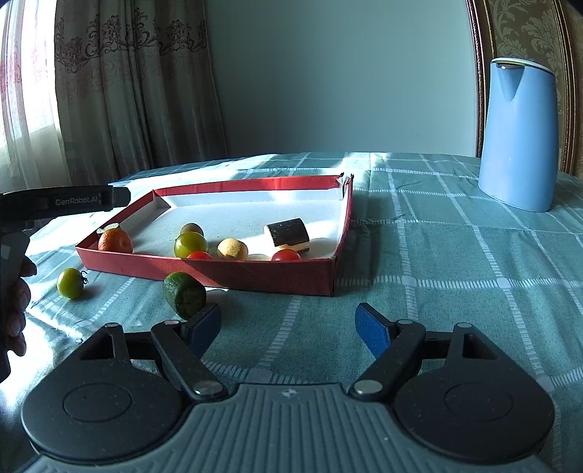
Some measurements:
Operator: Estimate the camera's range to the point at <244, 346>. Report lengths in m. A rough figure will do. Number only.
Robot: 0.17
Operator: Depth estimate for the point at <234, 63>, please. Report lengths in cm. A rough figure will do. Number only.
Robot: 114
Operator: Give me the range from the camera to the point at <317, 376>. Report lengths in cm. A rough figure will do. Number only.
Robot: 14
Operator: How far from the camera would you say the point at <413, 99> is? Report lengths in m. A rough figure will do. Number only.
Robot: 0.87
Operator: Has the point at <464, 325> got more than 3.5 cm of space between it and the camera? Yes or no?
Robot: yes
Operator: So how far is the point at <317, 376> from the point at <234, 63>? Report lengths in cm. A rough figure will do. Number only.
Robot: 142
